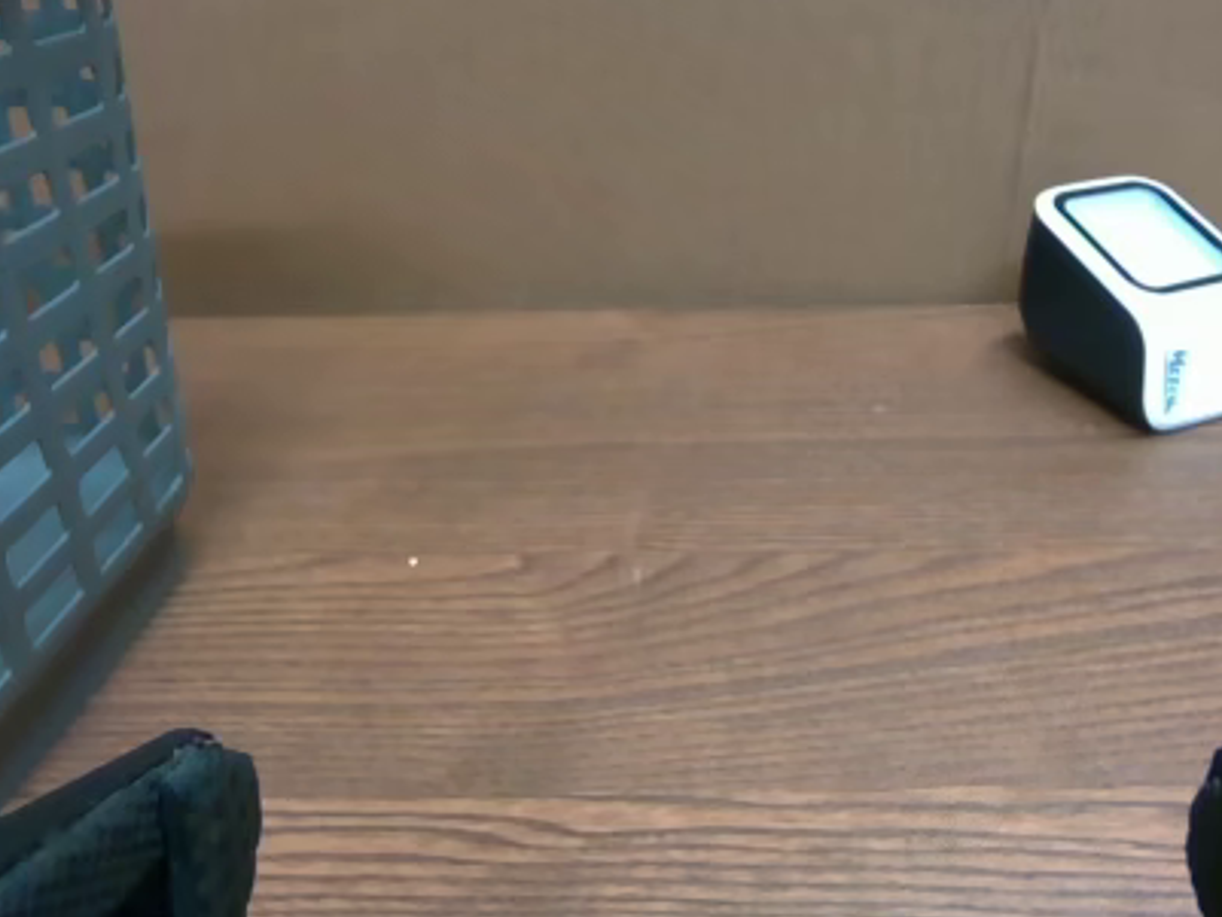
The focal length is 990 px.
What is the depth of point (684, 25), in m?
0.556
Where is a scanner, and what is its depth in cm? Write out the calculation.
Pixel: (1159, 300)
Edge pixels: (1075, 384), (1215, 228)
Size in pixels = √((1215 − 1075)² + (384 − 228)²) = 210 px
Physical size ≈ 10.5 cm
Depth = focal length × physical size ÷ size in pixels = 990 × 10.5 ÷ 210 = 49.5 cm
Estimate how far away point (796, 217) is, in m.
0.607
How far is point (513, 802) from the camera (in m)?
0.299
